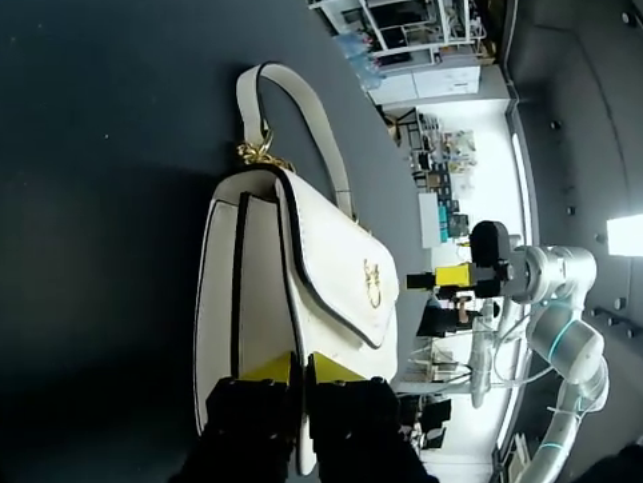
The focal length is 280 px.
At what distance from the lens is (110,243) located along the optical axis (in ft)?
0.274

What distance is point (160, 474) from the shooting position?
0.263ft

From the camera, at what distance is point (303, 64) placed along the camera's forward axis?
0.253 metres

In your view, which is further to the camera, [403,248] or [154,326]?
[403,248]

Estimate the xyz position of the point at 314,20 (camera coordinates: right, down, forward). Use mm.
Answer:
(-3, -298, 295)

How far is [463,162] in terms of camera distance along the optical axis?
5.159 meters

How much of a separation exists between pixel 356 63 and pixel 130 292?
3.522m

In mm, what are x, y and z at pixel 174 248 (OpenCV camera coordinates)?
(-65, 3, 113)

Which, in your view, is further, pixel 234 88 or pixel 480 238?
pixel 480 238

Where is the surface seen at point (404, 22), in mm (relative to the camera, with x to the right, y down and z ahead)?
(1128, -2829, 2708)

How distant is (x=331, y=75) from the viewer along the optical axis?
32.8cm

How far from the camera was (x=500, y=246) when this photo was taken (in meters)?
0.349

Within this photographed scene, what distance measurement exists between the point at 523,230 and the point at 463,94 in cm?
295.8

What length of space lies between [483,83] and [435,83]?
140.7cm

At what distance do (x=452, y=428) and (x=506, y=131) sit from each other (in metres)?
6.336

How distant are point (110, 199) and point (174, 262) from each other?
4.1 cm

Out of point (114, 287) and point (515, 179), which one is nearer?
point (114, 287)

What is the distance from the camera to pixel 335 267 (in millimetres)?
133

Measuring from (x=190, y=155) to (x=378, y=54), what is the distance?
14.096 ft

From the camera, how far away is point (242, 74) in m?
0.153

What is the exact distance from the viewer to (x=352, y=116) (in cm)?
39.6

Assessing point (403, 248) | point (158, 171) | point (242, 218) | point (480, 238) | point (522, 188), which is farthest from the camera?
point (522, 188)

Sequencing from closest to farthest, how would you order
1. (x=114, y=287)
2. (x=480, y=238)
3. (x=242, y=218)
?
1. (x=114, y=287)
2. (x=242, y=218)
3. (x=480, y=238)
